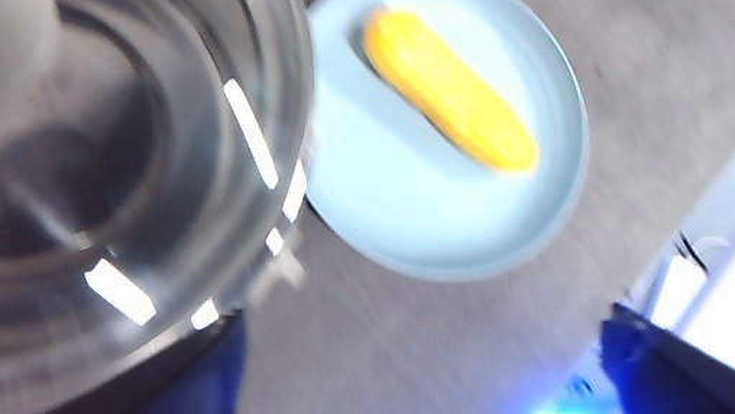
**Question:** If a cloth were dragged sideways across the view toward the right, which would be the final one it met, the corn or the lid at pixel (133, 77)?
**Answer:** The corn.

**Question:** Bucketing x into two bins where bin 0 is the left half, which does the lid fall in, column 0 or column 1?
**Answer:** Column 0.

